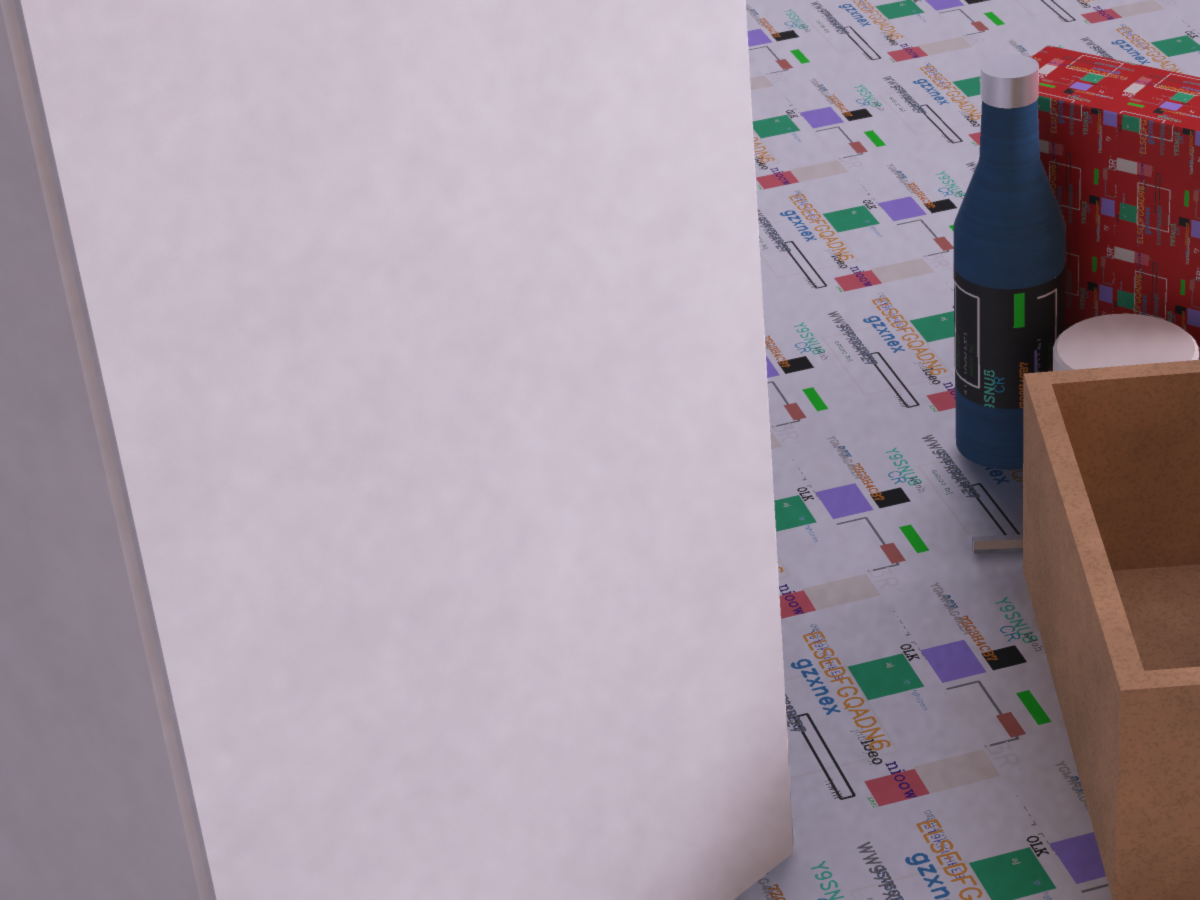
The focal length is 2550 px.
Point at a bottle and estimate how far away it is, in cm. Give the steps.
Location: (1005, 269)
Endpoints: (1009, 54), (1009, 469)
Apparent size = 469 - 54 = 415 px
Real size ~ 23.6 cm
Distance from the camera = focal length * real size / apparent size = 2550 * 23.6 / 415 = 145.0 cm
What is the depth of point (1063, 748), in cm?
122.0
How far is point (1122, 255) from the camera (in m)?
1.38
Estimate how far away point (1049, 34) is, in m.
1.92
